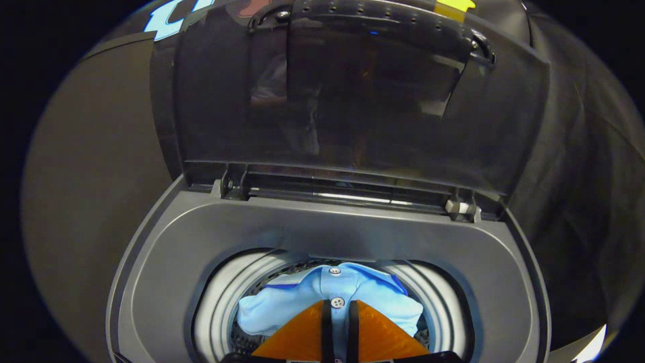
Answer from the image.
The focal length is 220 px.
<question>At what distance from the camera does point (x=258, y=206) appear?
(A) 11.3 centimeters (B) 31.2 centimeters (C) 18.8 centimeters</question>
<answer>C</answer>
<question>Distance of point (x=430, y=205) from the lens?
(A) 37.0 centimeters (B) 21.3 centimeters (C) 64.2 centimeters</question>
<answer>B</answer>
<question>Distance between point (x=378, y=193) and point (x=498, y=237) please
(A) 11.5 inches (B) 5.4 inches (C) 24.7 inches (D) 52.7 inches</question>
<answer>B</answer>
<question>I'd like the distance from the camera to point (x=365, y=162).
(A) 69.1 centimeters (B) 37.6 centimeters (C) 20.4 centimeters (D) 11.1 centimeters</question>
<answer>C</answer>
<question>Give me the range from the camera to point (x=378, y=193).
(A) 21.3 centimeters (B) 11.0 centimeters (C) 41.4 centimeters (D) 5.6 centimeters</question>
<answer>A</answer>
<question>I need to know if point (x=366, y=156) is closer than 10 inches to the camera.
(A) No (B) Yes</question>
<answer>B</answer>
